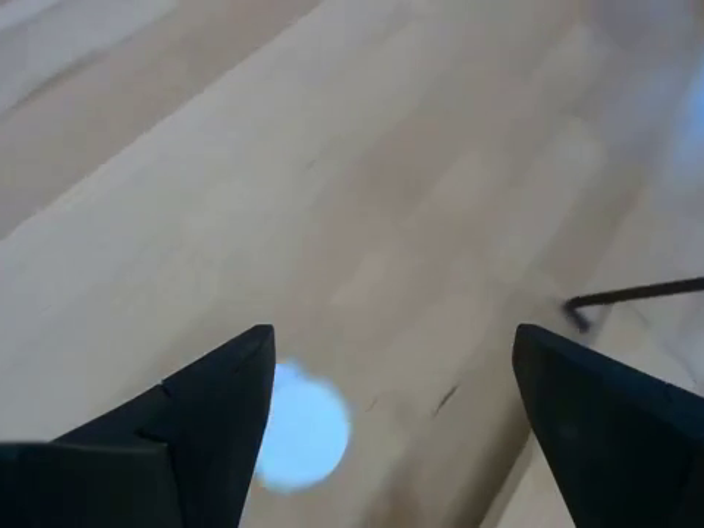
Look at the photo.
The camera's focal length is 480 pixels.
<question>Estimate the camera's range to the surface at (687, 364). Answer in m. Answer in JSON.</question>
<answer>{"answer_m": 0.395}</answer>
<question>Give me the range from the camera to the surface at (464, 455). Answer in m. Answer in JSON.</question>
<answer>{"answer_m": 0.302}</answer>
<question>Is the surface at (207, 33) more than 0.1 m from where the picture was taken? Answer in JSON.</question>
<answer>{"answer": true}</answer>
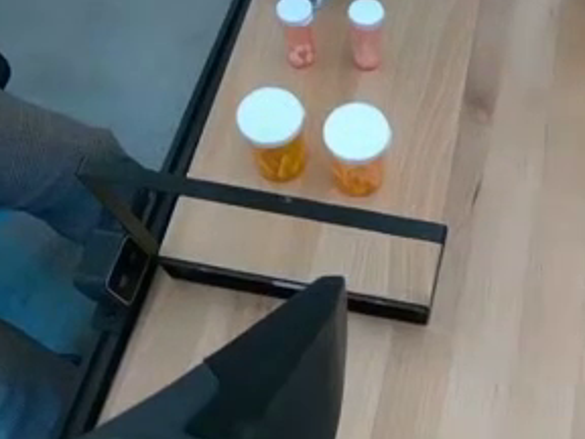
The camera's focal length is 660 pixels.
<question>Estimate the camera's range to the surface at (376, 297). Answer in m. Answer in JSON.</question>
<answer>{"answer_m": 0.468}</answer>
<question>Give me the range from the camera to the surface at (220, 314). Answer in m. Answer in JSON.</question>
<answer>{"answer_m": 0.523}</answer>
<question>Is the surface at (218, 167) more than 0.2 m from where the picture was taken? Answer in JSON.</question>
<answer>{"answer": true}</answer>
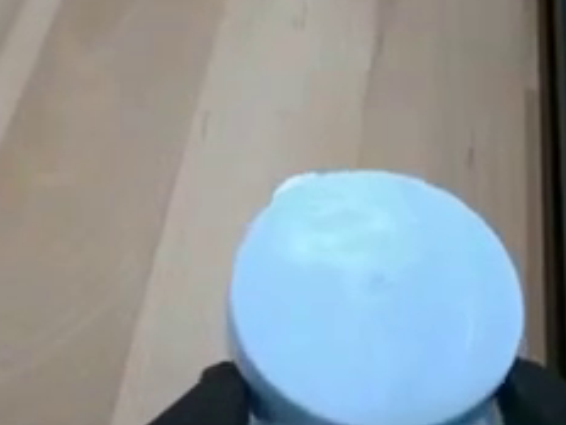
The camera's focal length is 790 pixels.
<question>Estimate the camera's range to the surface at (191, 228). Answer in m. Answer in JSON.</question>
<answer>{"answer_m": 0.204}</answer>
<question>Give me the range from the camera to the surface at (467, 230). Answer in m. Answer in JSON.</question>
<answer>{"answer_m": 0.105}</answer>
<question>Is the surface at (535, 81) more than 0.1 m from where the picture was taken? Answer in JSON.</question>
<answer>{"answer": true}</answer>
